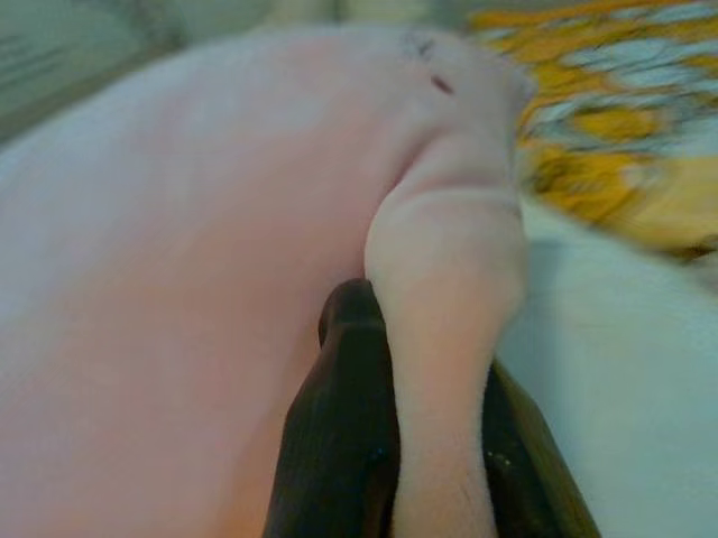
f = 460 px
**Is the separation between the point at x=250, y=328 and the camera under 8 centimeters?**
no

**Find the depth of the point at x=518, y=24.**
Roughly 98.3 centimeters from the viewpoint.

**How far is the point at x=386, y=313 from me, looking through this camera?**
That's 7.3 centimeters.

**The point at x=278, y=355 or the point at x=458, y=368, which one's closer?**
Should be the point at x=458, y=368.

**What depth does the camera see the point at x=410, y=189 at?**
10.7 centimeters, roughly.

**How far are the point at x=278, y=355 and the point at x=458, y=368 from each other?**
4.5 centimeters

